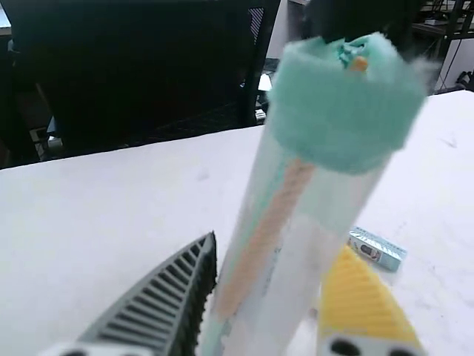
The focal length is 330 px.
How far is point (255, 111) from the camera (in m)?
0.83
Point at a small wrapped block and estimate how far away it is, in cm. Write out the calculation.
Location: (375, 249)
Opposite edges: (369, 259), (381, 237)
Size in pixels = √((381 - 369)² + (259 - 237)²) = 25 px
True size ≈ 2.3 cm
Depth = focal length × true size / size in pixels = 330 × 2.3 / 25 = 30.4 cm
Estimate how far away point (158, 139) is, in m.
0.73
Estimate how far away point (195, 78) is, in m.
0.68
